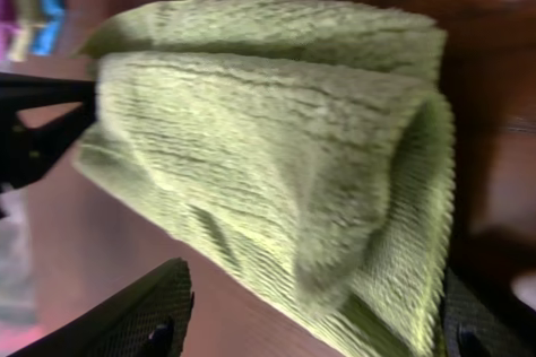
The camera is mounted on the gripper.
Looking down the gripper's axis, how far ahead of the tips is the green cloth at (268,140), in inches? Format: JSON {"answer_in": 0.9}
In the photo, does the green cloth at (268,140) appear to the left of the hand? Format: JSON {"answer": true}
